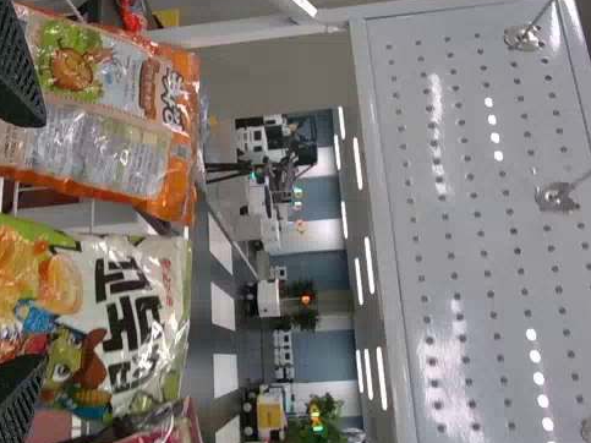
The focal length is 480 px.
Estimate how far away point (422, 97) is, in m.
0.413
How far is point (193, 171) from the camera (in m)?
0.460
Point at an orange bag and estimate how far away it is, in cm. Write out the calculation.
Pixel: (116, 142)
Opposite edges: (47, 185), (75, 22)
Size in pixels = √((75 - 47)² + (185 - 22)²) = 165 px
Physical size ≈ 13.8 cm
Depth = focal length · physical size / size in pixels = 480 · 13.8 / 165 = 40.1 cm
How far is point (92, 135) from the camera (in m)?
0.392
